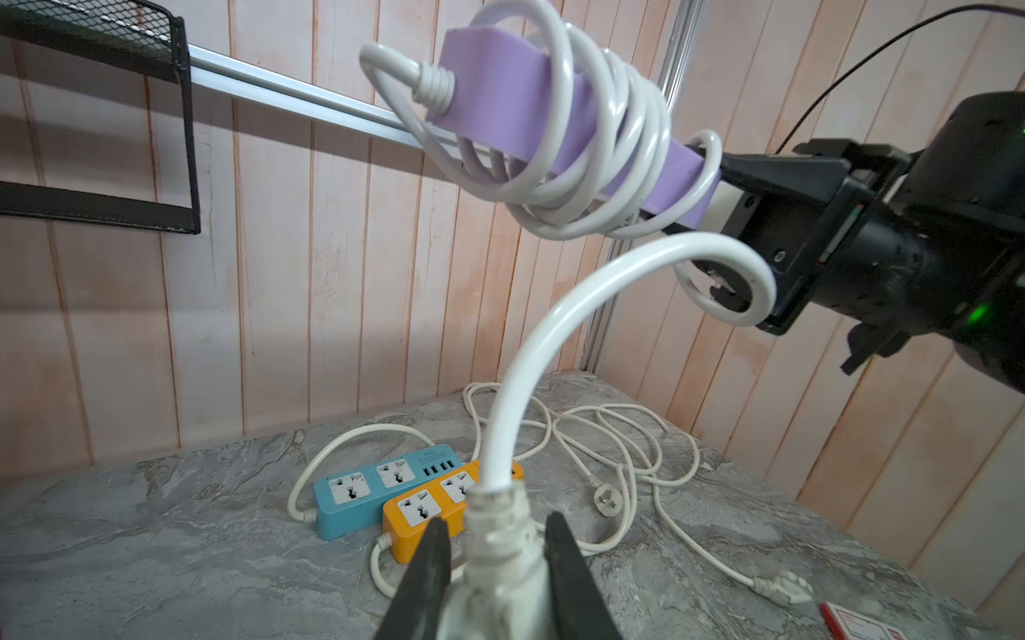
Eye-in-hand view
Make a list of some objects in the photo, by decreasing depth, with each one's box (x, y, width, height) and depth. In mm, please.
1. blue power strip: [314, 444, 149, 96]; 352 mm
2. orange power strip: [383, 460, 141, 104]; 347 mm

